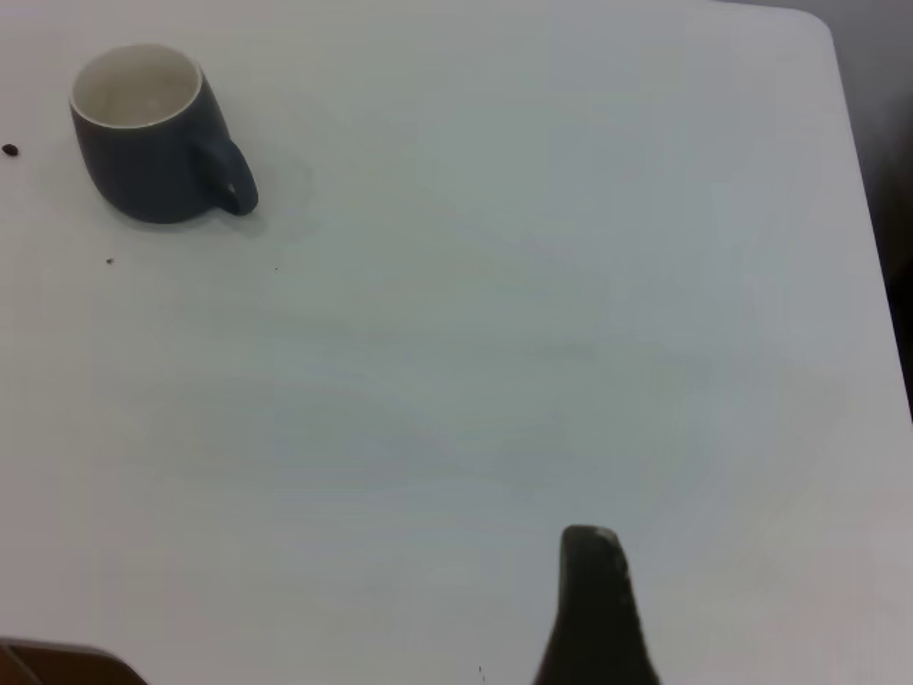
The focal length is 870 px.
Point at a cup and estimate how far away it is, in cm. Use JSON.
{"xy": [160, 153], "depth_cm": 53.7}
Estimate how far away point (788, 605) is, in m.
0.475
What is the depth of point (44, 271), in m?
0.577
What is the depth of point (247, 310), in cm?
56.6
